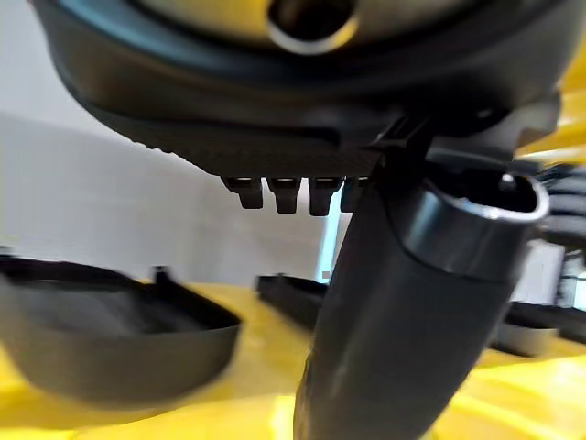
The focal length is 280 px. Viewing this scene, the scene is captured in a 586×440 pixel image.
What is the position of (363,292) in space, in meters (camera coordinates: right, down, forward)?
(0.014, 0.015, 0.065)

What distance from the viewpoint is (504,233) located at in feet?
0.166

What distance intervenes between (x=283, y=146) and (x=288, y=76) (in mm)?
18

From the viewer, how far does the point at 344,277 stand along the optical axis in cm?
7.1

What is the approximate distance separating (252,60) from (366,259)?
1.82 inches

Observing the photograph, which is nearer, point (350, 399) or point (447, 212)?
point (447, 212)

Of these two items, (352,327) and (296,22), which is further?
(352,327)

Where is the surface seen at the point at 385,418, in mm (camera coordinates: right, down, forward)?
(20, 48, 71)

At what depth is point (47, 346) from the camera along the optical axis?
14.5cm

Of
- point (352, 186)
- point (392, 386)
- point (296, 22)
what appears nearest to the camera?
point (296, 22)

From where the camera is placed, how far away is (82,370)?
0.149 metres

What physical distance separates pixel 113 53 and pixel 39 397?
0.609ft

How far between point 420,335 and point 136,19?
0.254 ft

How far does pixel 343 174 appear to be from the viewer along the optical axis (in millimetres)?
89

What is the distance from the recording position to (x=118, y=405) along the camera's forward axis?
15.2 centimetres

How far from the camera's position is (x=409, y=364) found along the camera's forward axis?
0.064 meters

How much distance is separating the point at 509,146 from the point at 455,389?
0.054 metres

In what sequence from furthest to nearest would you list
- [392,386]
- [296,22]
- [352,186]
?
[352,186]
[392,386]
[296,22]

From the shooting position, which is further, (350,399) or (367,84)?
(350,399)

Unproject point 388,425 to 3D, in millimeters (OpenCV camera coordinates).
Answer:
(22, 50, 72)

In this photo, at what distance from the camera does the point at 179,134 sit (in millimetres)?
63

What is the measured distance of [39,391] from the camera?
149 millimetres
